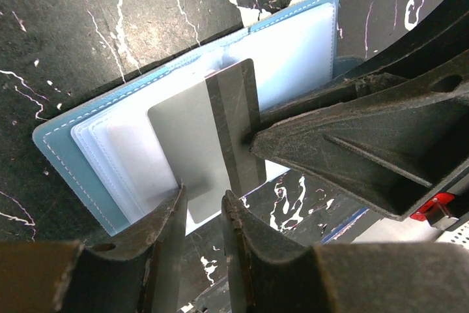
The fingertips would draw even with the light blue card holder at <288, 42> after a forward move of 2.1 inches.
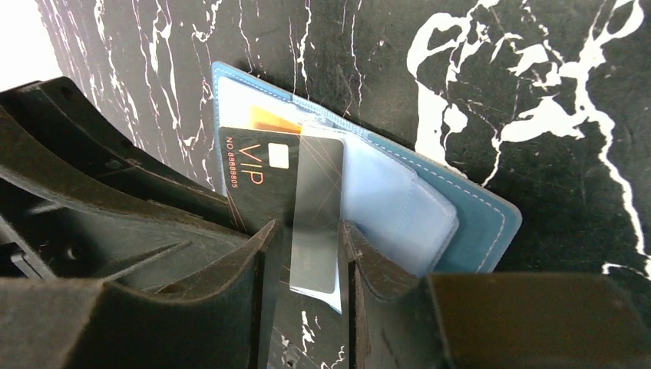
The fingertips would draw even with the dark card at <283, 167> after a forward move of 0.9 inches.
